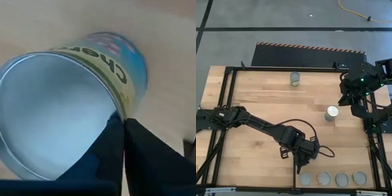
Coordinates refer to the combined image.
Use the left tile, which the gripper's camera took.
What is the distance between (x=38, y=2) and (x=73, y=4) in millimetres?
33

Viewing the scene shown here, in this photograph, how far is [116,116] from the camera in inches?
4.38

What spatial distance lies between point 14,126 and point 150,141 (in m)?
0.08

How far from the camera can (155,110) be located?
200 millimetres

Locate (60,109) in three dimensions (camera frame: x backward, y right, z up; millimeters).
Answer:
(-125, -19, -6)

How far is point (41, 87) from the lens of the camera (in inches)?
4.84

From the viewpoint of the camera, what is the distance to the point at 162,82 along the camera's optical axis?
193 mm

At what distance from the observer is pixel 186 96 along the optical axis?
234 mm

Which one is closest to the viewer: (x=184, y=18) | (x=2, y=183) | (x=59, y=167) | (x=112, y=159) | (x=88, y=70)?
(x=2, y=183)

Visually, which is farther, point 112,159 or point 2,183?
point 112,159

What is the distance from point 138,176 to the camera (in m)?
0.08

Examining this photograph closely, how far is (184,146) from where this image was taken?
244mm

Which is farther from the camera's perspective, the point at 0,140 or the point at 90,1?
the point at 90,1

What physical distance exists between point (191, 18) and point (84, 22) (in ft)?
0.27

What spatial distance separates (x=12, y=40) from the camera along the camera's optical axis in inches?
8.93

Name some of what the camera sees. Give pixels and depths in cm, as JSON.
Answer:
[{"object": "can", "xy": [60, 111], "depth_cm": 12.5}]

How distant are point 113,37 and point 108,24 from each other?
0.02 metres

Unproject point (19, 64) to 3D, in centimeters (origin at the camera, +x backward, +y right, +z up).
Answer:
(-11.9, -3.7, 1.6)
